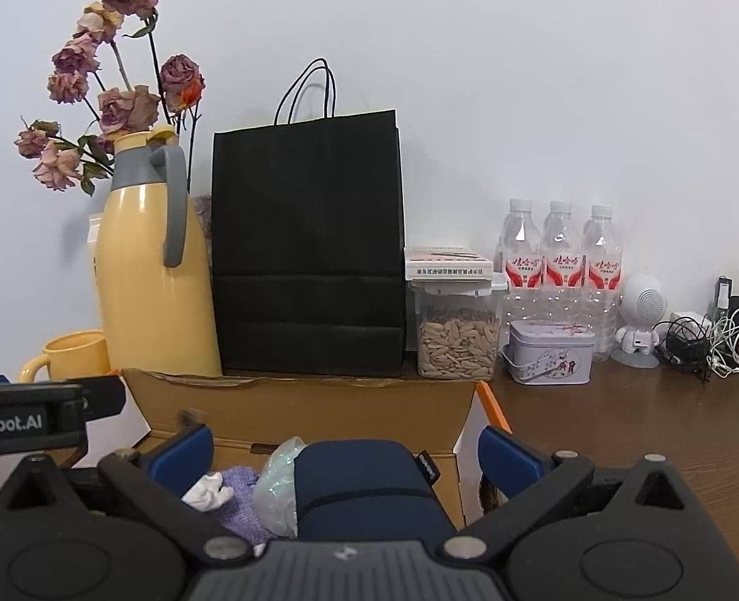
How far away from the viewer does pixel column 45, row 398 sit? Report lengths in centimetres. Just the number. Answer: 10.6
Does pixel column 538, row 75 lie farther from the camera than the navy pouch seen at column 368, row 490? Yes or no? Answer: Yes
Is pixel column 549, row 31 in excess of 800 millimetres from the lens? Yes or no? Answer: No
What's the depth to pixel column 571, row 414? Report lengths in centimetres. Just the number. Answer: 38.7
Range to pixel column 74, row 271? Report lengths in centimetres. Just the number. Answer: 68.9
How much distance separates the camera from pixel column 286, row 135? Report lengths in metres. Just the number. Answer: 0.489
